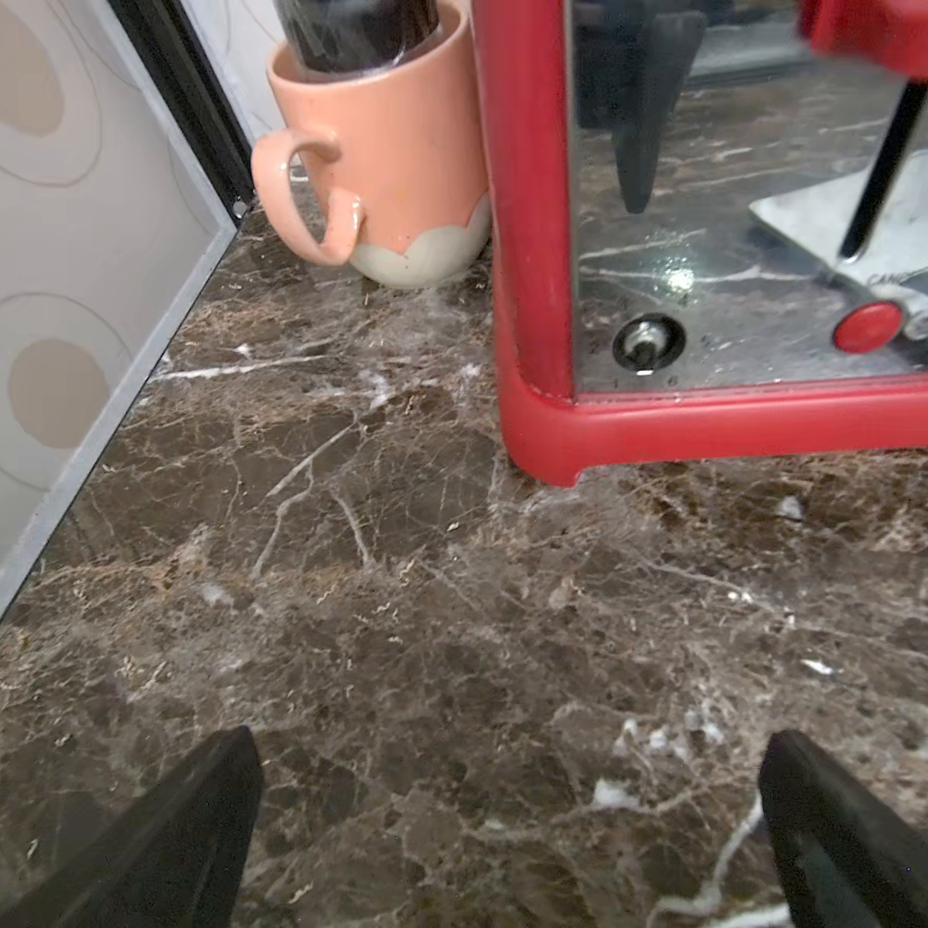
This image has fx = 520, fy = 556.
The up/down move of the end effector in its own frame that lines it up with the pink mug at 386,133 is 10.5 cm up.
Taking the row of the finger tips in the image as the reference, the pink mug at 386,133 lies above it.
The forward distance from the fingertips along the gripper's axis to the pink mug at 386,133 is 17.8 cm.
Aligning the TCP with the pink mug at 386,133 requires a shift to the left.
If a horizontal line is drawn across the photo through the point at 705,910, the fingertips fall above it.
